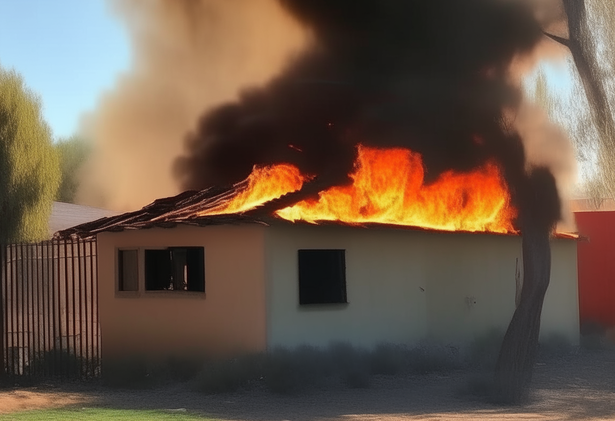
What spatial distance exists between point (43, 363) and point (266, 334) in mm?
4209

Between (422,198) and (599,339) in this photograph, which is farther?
(599,339)

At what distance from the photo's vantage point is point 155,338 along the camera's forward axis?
48.9ft

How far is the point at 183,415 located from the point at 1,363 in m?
5.40

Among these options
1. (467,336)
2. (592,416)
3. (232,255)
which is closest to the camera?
(592,416)

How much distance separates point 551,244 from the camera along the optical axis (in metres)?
18.6

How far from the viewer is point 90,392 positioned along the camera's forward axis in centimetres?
1360

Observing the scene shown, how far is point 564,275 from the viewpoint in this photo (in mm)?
19170

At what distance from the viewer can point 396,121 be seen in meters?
15.5

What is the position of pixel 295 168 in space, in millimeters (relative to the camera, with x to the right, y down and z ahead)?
(-215, -773, 16107)

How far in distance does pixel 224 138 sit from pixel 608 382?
29.2 ft

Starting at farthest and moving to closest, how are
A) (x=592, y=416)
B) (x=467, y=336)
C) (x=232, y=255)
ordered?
(x=467, y=336) → (x=232, y=255) → (x=592, y=416)

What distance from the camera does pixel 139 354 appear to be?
49.4 feet

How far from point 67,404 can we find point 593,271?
14.0 m

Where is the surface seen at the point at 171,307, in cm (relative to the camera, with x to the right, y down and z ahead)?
(-228, 162, 1473)

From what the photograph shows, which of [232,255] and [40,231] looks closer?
[232,255]

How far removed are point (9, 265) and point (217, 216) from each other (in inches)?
171

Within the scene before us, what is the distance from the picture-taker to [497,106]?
44.6ft

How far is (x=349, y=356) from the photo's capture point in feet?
46.6

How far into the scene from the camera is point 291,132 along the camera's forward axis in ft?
56.7

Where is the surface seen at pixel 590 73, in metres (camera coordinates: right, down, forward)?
(4.35, -2.11, 13.58)

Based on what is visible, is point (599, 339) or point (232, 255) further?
point (599, 339)

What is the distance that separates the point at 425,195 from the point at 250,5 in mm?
5652
